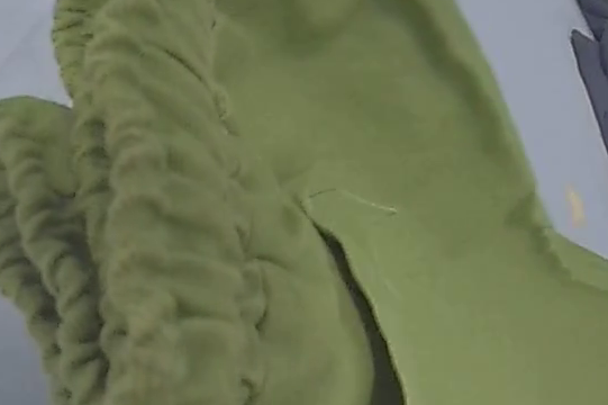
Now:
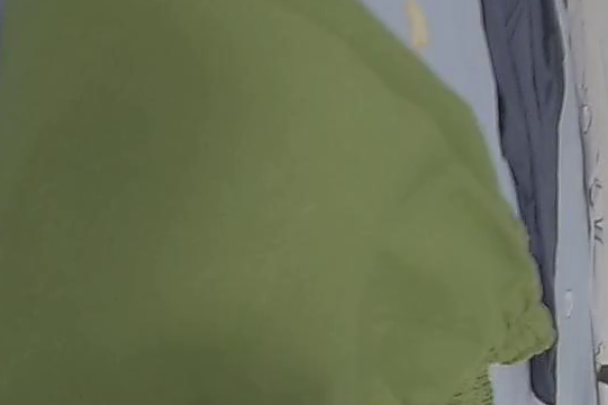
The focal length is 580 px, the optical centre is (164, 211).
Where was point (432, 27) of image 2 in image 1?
[586, 207]
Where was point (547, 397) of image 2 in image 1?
out of view
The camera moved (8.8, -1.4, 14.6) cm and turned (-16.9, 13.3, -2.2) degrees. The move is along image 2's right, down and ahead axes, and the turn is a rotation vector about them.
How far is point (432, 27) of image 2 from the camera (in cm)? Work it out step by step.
Match in image 1: (586, 207)
Lens distortion: too large to triangulate
Depth ≈ 32.5 cm
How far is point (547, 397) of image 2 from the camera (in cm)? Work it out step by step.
Match in image 1: out of view, so can't triangulate
Depth ≈ 45.7 cm
